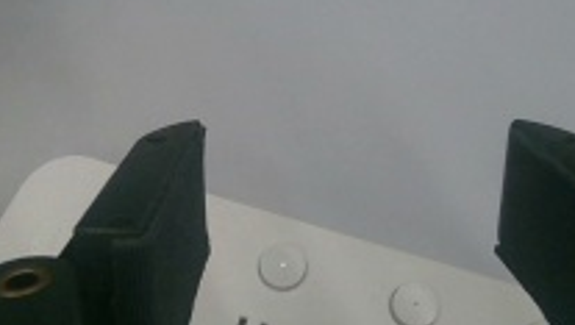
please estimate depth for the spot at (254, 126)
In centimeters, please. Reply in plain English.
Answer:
The depth of the spot at (254, 126) is 25.6 cm.
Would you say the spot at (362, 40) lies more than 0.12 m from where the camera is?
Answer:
yes
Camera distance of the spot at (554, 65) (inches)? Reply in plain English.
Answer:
The range from the camera to the spot at (554, 65) is 11.4 in.
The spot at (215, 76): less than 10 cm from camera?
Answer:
no
